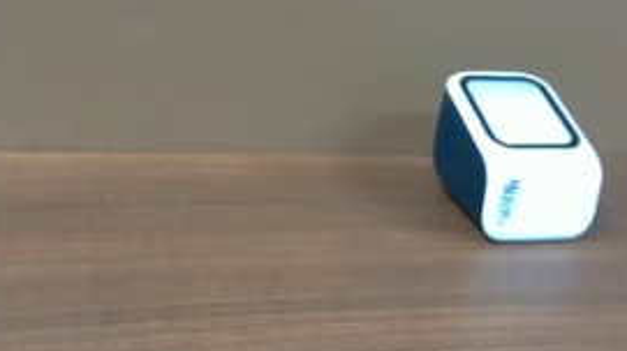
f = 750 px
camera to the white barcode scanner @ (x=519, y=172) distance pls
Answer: 50.9 centimeters
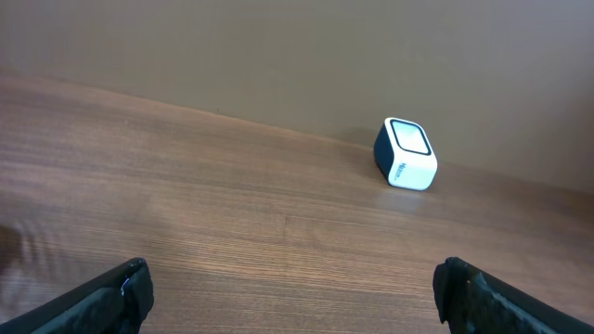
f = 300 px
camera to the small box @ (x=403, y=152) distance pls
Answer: 52.3 centimeters
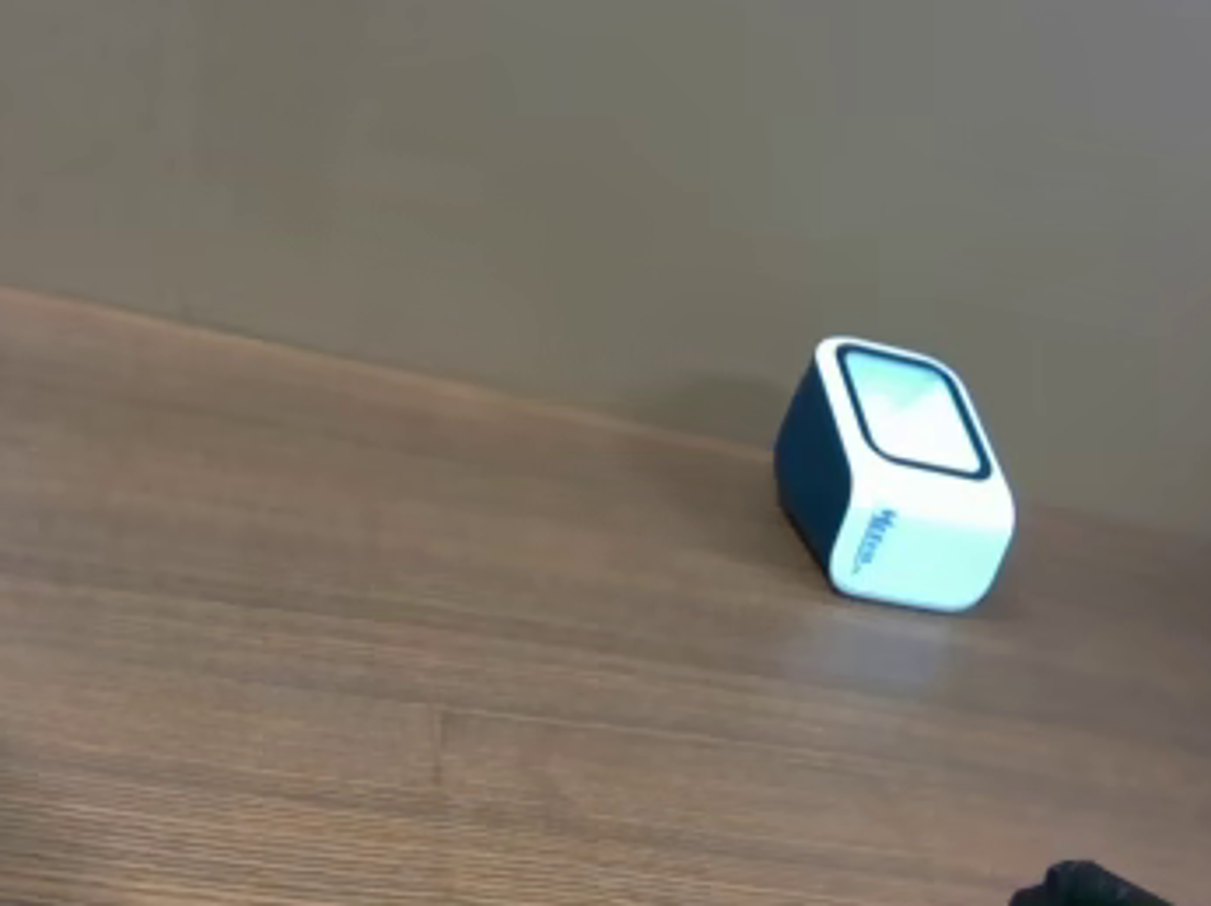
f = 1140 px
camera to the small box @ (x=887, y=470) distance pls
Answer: 52.4 centimeters
